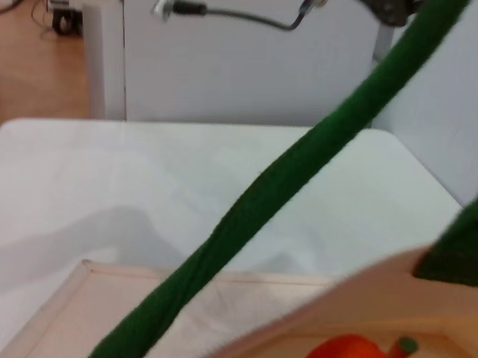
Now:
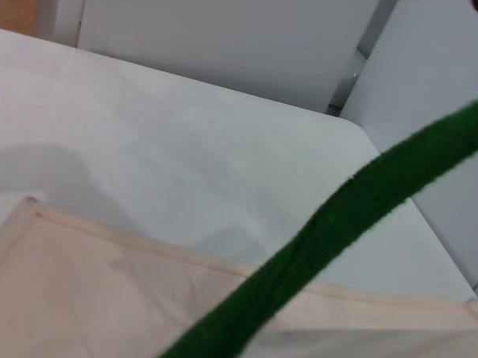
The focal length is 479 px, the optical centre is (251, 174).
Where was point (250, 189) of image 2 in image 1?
[288, 212]
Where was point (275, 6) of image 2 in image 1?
[286, 44]
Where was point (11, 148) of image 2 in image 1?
[86, 217]
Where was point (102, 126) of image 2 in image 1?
[155, 184]
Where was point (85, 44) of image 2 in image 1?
[132, 115]
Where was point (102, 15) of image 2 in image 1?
[141, 88]
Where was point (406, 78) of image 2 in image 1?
[421, 80]
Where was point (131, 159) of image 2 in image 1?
[182, 206]
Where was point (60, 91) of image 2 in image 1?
[118, 161]
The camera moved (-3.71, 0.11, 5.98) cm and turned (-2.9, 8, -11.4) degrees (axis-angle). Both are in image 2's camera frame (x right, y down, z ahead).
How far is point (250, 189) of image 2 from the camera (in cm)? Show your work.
Match in image 1: (288, 212)
Lens distortion: small
With the camera's turn undone = (288, 212) rotated by (2.9, -8, 11.4) degrees = (216, 188)
Parallax in x = 216 − 250 = -34 px
Pixels from centre = 216 − 251 = -35 px
Depth = (focal length × move right − pixels from centre × move ahead) ÷ parallax = (479 × (-3.71) − (-35) × 5.98) ÷ (-34) = (-1777.09 − (-209.3)) ÷ (-34) = -1567.79 ÷ (-34) = 46.1 cm
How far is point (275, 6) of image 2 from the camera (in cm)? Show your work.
Match in image 1: (286, 44)
Lens distortion: small
With the camera's turn undone = (286, 44) rotated by (2.9, -8, 11.4) degrees = (247, 21)
Parallax in x = 247 − 275 = -28 px
Pixels from centre = 247 − 251 = -4 px
Depth = (focal length × move right − pixels from centre × move ahead) ÷ parallax = (479 × (-3.71) − (-4) × 5.98) ÷ (-28) = (-1777.09 − (-23.92)) ÷ (-28) = -1753.17 ÷ (-28) = 62.6 cm
